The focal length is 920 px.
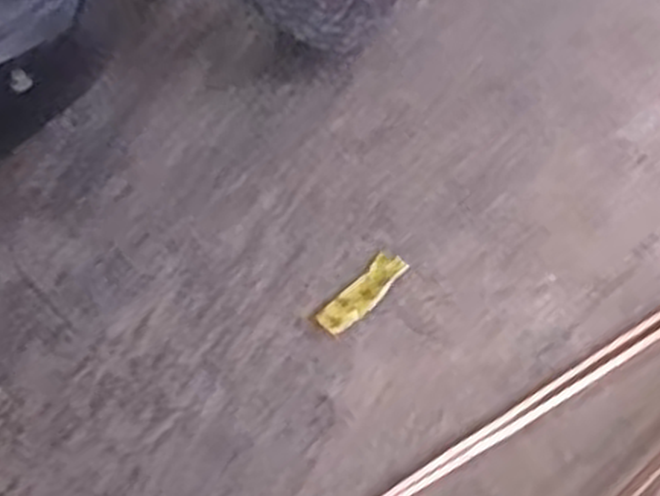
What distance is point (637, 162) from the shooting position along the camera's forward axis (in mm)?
958

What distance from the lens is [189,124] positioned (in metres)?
1.045

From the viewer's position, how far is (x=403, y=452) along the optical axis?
2.585 ft

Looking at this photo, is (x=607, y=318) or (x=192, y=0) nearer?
(x=607, y=318)

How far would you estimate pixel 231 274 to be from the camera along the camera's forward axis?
0.917 meters

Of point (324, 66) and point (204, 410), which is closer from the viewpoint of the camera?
point (204, 410)

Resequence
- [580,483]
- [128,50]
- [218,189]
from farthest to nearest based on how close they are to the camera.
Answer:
[128,50]
[218,189]
[580,483]

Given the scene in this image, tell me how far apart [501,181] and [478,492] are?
34.1 centimetres

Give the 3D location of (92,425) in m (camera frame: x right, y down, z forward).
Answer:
(-0.207, 0.157, 0.835)

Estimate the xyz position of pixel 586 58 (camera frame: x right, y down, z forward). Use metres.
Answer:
(0.295, -0.217, 1.055)

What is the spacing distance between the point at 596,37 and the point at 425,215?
0.334 metres

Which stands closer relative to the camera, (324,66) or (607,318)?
(607,318)

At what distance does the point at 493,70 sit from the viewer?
3.445 feet

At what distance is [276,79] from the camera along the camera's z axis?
3.517 feet

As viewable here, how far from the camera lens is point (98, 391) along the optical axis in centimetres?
85.5

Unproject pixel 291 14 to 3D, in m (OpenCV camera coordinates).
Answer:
(-0.033, -0.212, 0.879)

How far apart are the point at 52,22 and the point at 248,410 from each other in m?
0.348

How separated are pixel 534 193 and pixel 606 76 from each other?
19.6cm

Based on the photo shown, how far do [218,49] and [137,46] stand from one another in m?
0.091

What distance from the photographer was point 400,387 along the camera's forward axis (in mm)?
822

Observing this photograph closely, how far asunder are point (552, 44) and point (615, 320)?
0.378 meters

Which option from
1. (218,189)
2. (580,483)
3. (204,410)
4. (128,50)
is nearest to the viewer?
(580,483)

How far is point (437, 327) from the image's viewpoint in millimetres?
855
